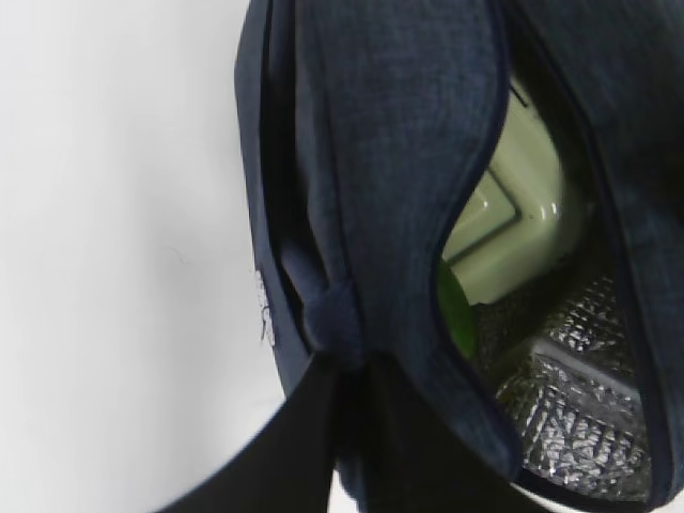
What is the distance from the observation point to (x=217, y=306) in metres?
0.339

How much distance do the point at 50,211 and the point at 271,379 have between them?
18.9 cm

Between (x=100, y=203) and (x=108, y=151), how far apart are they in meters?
0.036

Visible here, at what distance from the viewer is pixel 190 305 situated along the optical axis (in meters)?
0.341

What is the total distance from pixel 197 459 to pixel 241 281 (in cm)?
11.2

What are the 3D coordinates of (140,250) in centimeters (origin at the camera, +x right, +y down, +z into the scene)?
(-13.3, 0.8, 34.9)

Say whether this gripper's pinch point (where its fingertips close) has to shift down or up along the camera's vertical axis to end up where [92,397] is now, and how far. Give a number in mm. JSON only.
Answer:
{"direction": "down", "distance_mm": 66}

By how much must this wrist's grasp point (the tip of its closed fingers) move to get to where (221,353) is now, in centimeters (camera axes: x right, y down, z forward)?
(-7.9, 3.8, 21.5)

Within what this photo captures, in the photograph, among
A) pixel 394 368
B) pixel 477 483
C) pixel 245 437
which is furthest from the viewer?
pixel 245 437

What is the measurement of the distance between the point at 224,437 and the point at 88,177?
195mm

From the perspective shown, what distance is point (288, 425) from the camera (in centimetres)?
8.5

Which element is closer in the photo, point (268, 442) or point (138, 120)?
point (268, 442)

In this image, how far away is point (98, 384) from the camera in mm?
340

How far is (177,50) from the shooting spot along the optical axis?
36.6cm

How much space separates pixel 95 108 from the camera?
1.201 ft

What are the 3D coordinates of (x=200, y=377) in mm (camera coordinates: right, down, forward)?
(-90, 88, 334)

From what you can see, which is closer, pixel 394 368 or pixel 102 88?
pixel 394 368

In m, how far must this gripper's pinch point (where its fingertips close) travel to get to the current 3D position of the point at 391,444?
0.040

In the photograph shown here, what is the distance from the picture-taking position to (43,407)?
34.1 cm

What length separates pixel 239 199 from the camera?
1.139ft

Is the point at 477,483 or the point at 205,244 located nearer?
the point at 477,483

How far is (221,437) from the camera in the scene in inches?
12.91

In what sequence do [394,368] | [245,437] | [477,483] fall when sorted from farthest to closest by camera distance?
[245,437]
[394,368]
[477,483]

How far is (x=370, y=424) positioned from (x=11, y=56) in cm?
40.7

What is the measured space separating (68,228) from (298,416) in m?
0.323

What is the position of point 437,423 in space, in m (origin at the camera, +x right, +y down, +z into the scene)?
(0.016, 0.030, 0.086)

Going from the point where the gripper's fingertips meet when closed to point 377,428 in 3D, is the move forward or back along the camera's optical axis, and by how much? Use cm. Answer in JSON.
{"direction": "back", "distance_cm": 3.2}
